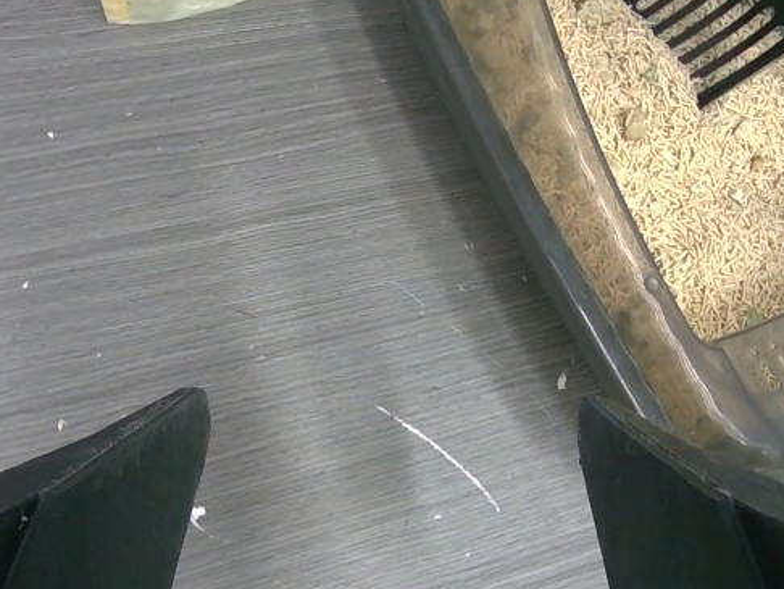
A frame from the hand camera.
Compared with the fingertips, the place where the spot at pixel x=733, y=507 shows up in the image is lower.
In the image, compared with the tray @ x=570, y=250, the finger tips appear lower.
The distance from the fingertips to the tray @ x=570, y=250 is 13.9 centimeters.
